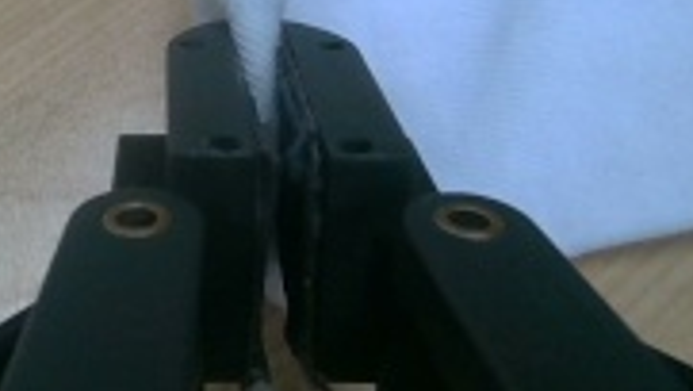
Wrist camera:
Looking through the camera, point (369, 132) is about 85 millimetres away.
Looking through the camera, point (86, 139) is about 109 millimetres away.
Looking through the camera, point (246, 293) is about 84 millimetres away.
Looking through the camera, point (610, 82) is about 117 millimetres away.
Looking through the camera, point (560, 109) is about 113 millimetres away.
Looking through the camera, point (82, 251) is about 69 millimetres away.
